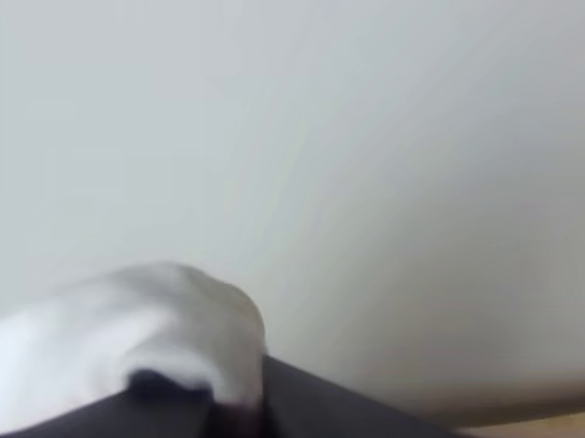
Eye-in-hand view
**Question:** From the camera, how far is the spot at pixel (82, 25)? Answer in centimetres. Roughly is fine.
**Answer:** 66 centimetres

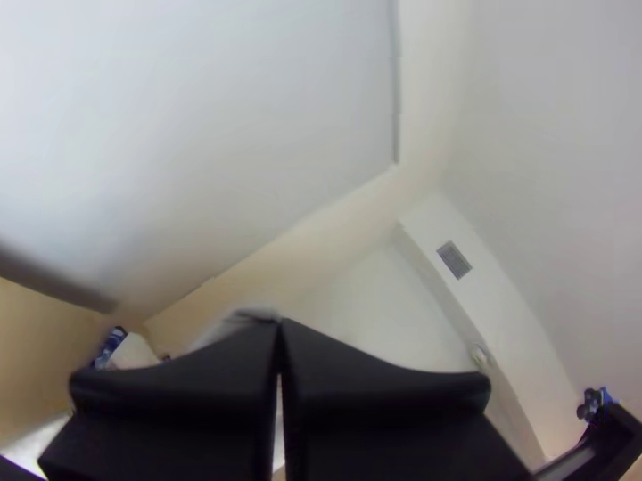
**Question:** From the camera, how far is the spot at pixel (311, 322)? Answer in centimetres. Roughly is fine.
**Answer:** 214 centimetres

